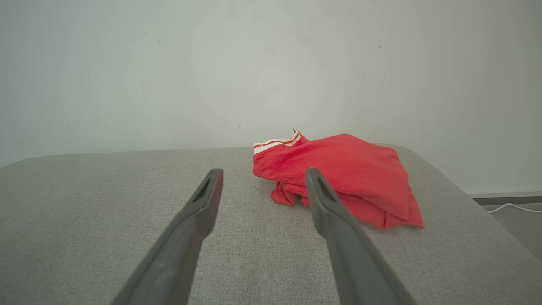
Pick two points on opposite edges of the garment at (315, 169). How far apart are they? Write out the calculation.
Real span ~ 20.9 cm
Edges: (254, 154), (411, 193)
Span in the image = sqrt((411 - 254)**2 + (193 - 154)**2) = 162 px
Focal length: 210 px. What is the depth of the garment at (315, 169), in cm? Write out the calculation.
Depth = focal length * real span / span in the image = 210 * 20.9 / 162 = 27.1 cm
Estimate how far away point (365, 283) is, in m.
0.056
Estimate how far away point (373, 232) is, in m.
0.252
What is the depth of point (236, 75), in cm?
54.7
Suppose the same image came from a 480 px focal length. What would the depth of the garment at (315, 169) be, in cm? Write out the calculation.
Depth = focal length * real span / span in the image = 480 * 20.9 / 162 = 61.9 cm
